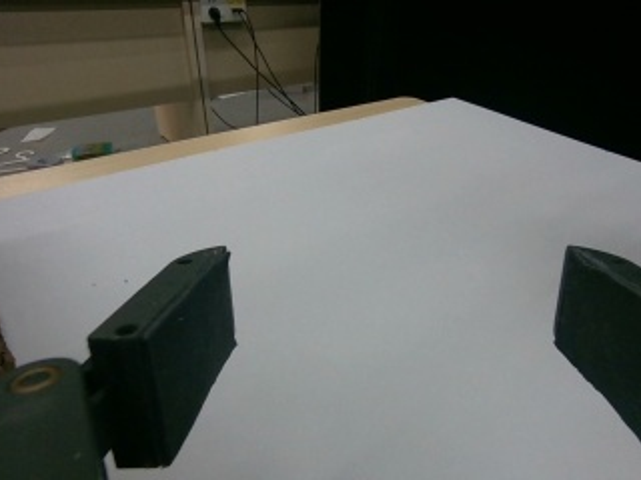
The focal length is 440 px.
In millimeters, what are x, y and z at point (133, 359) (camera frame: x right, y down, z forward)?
(-27, 18, 66)

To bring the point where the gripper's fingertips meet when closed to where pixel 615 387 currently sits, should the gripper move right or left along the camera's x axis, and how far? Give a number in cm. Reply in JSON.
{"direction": "right", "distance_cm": 3.5}

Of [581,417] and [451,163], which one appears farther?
[451,163]

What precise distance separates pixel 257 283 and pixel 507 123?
46.5cm

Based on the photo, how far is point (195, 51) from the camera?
1572 mm

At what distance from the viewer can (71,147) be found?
199.2 centimetres

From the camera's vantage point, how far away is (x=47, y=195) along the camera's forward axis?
1.303ft

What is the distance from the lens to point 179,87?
5.312ft

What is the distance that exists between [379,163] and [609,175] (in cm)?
26.1

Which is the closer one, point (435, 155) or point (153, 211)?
point (153, 211)

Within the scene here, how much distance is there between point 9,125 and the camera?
4.541ft

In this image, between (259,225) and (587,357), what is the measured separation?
0.30m

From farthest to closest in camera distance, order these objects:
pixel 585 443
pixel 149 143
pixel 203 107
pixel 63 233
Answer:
pixel 149 143 > pixel 203 107 > pixel 63 233 > pixel 585 443

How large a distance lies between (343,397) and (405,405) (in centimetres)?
3.3

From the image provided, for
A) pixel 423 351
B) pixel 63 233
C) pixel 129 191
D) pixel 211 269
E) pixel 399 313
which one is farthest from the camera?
pixel 129 191

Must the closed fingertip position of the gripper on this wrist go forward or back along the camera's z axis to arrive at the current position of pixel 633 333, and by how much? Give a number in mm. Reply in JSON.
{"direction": "back", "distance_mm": 41}

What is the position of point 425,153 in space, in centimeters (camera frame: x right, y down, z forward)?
(12.2, -10.1, 49.5)

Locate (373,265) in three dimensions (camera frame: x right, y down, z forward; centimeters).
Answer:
(4.0, 1.8, 31.9)

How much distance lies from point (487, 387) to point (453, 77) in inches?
46.30

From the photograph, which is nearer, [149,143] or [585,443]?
[585,443]

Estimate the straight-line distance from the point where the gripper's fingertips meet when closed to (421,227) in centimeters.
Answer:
26.0

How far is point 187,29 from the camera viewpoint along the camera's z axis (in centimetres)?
152.7

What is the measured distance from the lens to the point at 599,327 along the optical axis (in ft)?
0.26

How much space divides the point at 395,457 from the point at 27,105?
5.150 ft

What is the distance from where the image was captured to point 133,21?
142.7 centimetres

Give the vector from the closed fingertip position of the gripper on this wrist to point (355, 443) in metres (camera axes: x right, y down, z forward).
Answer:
(-0.003, 0.090, 0.094)

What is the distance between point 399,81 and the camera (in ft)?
4.70
